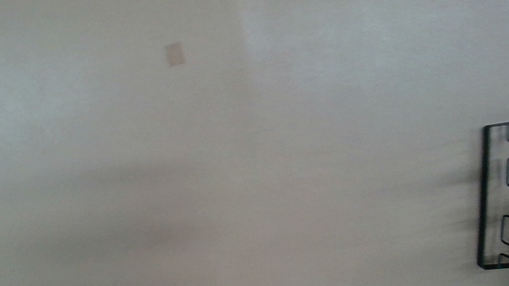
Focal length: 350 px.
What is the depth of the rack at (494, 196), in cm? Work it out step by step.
True span ~ 23.2 cm
Edges: (493, 124), (493, 269)
Apparent span = 269 - 124 = 145 px
Depth = focal length * true span / apparent span = 350 * 23.2 / 145 = 56.0 cm
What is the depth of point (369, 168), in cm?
52.8
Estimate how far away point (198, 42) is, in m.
0.494
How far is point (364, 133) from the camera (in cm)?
51.6
